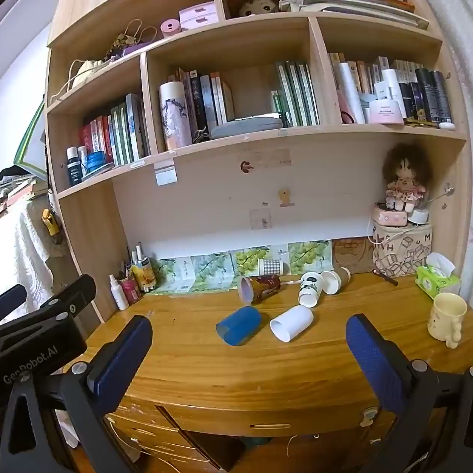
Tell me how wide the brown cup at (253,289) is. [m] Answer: 0.079 meters
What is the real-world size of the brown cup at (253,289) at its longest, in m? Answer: 0.127 meters
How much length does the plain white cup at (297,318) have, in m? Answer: 0.103 meters
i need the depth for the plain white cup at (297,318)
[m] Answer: 0.514 meters
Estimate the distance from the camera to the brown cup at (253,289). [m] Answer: 0.659 meters
